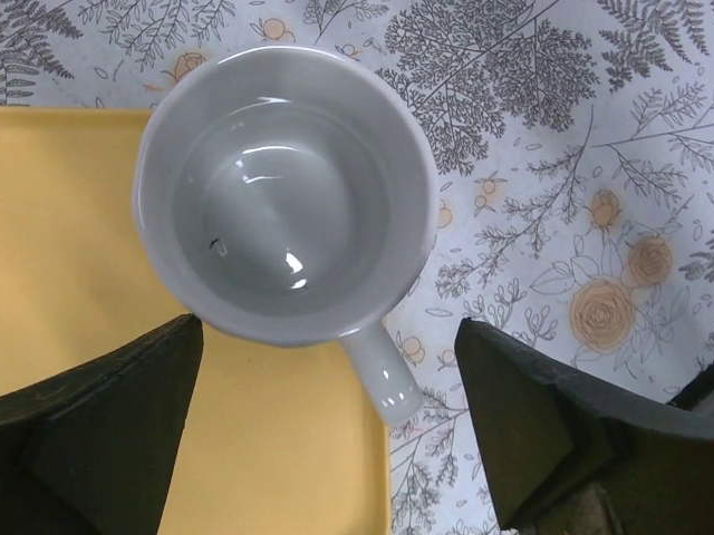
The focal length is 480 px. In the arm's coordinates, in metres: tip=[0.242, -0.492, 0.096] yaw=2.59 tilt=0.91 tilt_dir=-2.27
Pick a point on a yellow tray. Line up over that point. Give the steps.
Yellow tray: at (5, 264)
Spot straight below the gripper: (330, 333)
Offset right in the image: about -0.130 m
Offset up in the image: about 0.024 m
Image right, in the arm's axes = (cos(yaw), sin(yaw)) = (cos(2.59), sin(2.59)) = (-0.852, 0.524)
Image up, in the arm's axes = (-sin(yaw), cos(yaw)) = (-0.524, -0.852)
Move = offset right * image right + offset up * image up = -0.130 * (-0.852, 0.524) + 0.024 * (-0.524, -0.852) = (0.098, -0.089) m
Goal = tip + move = (0.242, -0.492) + (0.098, -0.089) = (0.340, -0.581) m
Distance to move = sqrt(0.098^2 + (-0.089)^2) = 0.132 m
Lined up already (within 0.02 m)? 0.132 >= 0.02, so no
